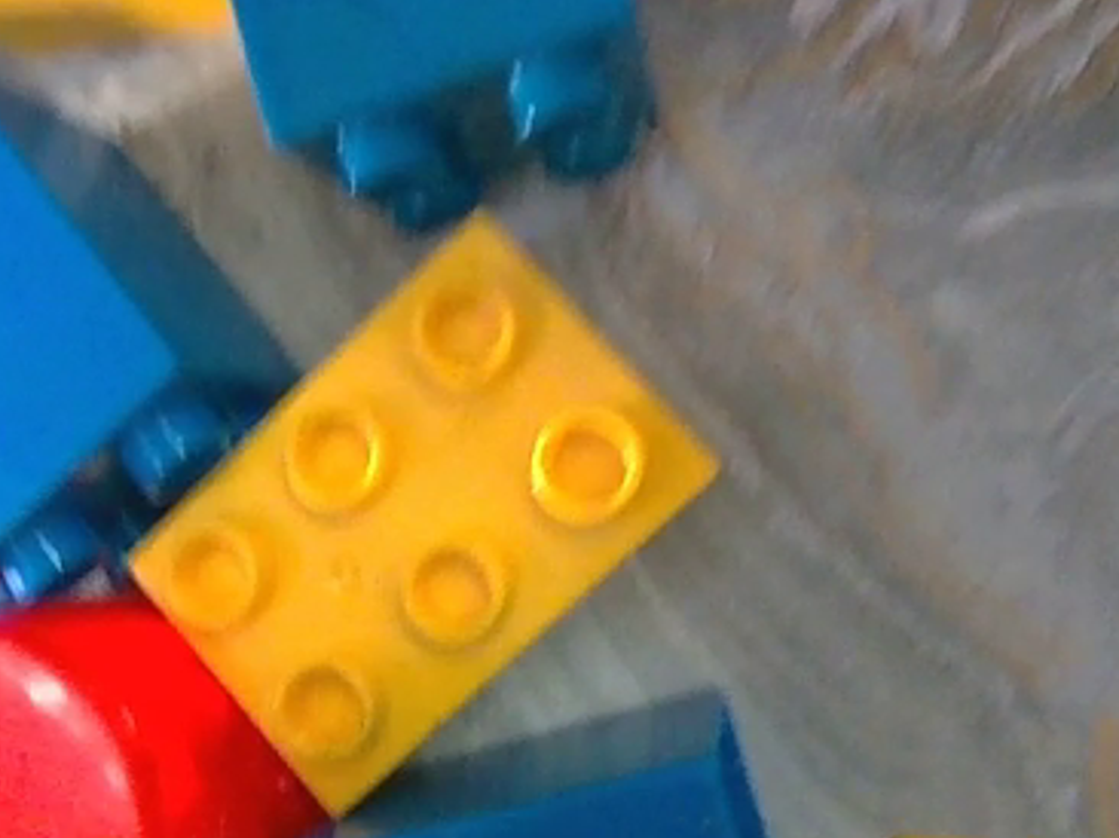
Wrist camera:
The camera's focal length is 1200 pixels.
<question>Suppose the image is mirrored top-to-bottom; is the blue lego located at (438,22) then positioned higher in it than the yellow brick located at (450,481)?</question>
<answer>no</answer>
<question>Which of the blue lego located at (438,22) or the yellow brick located at (450,481) has the larger y coordinate if y increases upward in the image?</question>
<answer>the blue lego</answer>
